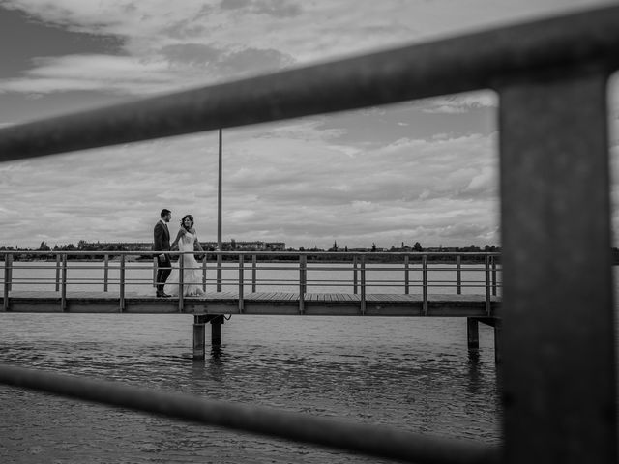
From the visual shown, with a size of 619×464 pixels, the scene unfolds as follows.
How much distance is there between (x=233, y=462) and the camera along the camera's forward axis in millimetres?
7312

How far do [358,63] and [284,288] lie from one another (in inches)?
2840

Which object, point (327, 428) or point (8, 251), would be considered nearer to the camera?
point (327, 428)

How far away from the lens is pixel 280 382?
41.4ft

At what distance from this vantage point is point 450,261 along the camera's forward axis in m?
14.7

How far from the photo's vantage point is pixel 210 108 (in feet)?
2.38

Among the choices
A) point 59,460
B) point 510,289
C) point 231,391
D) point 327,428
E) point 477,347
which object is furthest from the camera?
point 477,347

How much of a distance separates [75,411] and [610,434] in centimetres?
1033

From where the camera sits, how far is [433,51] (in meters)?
0.60

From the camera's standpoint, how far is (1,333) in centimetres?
2222

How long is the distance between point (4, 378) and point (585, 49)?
0.91 m

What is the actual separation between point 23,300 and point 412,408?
9.21 metres

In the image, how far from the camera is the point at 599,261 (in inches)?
20.7

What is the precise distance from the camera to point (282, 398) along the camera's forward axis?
36.2ft

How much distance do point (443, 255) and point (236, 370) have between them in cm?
528

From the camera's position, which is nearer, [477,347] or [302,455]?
[302,455]

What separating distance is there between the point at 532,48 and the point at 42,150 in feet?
2.25

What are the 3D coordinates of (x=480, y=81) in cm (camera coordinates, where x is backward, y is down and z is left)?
(-59, -14, -16)

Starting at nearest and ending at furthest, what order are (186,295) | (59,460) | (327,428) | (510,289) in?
(510,289)
(327,428)
(59,460)
(186,295)

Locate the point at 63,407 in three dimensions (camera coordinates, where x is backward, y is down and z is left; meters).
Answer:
(-10.02, 2.86, 4.01)

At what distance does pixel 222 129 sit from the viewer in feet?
2.59

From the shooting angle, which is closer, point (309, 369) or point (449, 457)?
point (449, 457)

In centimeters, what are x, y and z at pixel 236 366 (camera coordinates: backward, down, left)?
(-1443, 316, 171)
